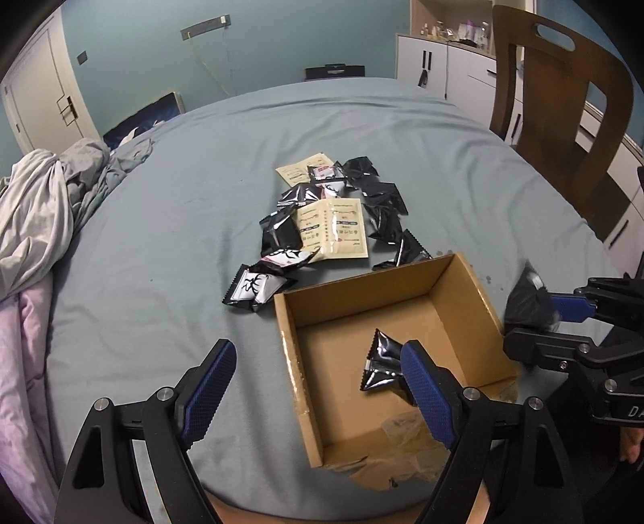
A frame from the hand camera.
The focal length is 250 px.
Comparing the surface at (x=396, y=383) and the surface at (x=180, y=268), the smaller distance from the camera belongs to the surface at (x=396, y=383).
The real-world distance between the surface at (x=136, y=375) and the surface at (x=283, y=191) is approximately 33.2 cm.
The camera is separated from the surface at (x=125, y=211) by 40.0 cm.
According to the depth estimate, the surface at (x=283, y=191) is 36.9 cm from the camera.
